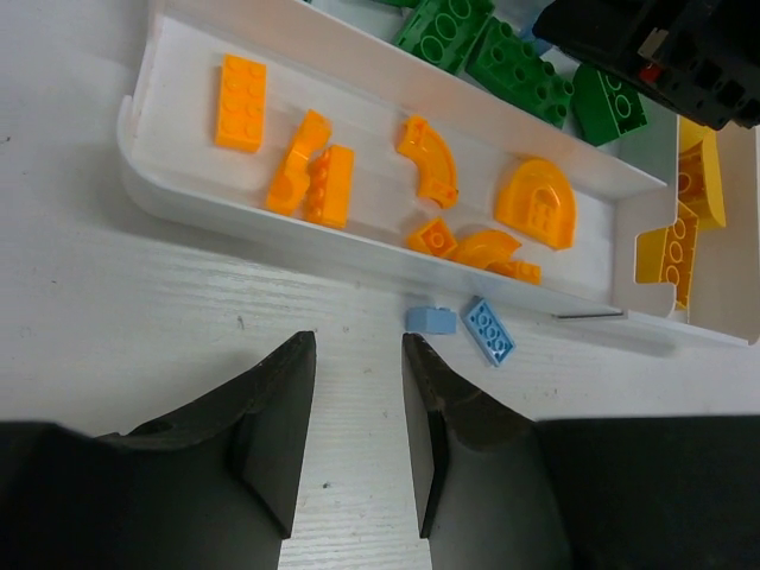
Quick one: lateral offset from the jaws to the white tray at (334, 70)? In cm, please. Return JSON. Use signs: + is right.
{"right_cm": -1.4}

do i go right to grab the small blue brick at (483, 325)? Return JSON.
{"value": true}

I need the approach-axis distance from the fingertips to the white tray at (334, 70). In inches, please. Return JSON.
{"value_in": 4.4}

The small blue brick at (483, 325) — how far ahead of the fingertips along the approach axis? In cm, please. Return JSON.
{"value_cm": 4.7}

